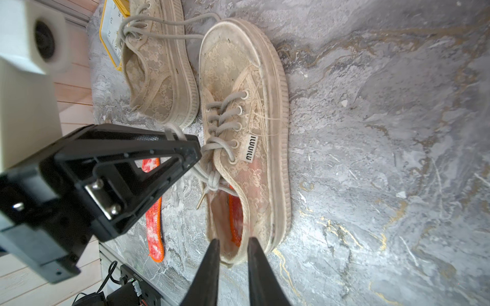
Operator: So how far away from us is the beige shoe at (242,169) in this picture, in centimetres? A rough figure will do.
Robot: Approximately 16 cm.
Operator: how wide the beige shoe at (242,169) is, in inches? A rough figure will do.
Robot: Approximately 3 in.
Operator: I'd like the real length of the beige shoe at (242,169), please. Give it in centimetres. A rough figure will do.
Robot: Approximately 22 cm.
